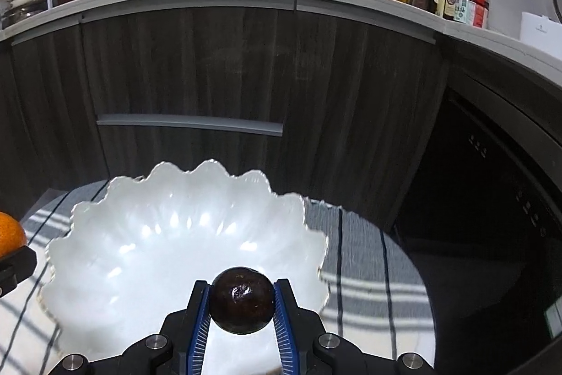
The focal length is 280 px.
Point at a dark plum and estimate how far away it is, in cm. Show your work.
Pixel: (240, 296)
Edges: (241, 267), (241, 334)
Span in pixels = 334 - 267 = 67 px
Physical span ≈ 2.8 cm
Distance from the camera = focal length × physical span / span in pixels = 280 × 2.8 / 67 = 11.7 cm
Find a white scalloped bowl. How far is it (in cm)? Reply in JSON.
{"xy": [128, 263], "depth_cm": 31.3}
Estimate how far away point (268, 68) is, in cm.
62.3
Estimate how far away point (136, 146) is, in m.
0.837
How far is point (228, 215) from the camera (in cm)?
35.1
